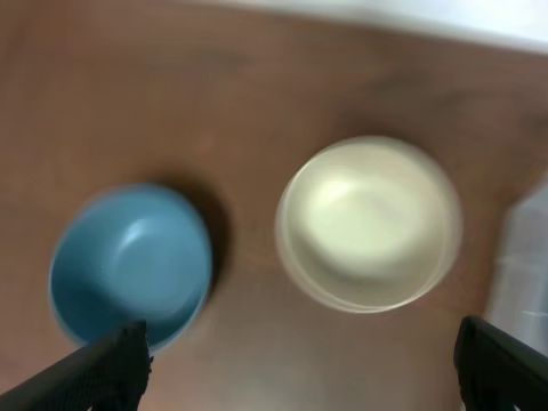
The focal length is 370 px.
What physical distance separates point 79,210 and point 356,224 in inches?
13.11

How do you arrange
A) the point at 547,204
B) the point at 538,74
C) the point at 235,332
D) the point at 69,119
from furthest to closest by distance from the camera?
1. the point at 69,119
2. the point at 538,74
3. the point at 235,332
4. the point at 547,204

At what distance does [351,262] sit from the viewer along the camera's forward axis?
408 millimetres

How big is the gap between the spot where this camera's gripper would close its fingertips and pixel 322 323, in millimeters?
321

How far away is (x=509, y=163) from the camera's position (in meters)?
0.415

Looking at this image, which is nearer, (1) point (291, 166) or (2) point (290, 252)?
(2) point (290, 252)

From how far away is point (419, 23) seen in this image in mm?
468

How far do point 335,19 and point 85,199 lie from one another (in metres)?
0.392

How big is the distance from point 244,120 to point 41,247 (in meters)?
0.288

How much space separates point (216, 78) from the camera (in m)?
0.483

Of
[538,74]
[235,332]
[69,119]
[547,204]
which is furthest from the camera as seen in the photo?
[69,119]

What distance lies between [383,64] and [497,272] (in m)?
0.282

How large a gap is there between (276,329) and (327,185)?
167 mm

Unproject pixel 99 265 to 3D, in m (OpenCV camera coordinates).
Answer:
(-0.197, 0.068, 0.429)

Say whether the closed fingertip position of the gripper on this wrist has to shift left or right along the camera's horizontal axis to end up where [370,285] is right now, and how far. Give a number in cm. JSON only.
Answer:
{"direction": "right", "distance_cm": 9.9}

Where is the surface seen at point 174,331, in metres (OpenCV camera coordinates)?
(-0.100, 0.127, 0.378)

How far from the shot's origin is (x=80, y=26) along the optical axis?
52.7 centimetres

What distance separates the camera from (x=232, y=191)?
44.4 cm

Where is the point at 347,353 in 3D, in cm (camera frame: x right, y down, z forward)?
(7.8, 15.7, 38.8)

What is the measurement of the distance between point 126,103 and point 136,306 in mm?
257

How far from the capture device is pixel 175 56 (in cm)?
49.8

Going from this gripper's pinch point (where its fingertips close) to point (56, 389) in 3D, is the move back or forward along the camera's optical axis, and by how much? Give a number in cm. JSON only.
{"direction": "back", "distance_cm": 3.2}

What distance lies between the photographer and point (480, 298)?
0.385 metres

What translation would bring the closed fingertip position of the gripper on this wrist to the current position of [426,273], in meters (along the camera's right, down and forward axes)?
(0.148, 0.034, 0.266)

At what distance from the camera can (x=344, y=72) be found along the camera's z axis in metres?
0.465

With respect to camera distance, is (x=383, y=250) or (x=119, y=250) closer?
(x=383, y=250)
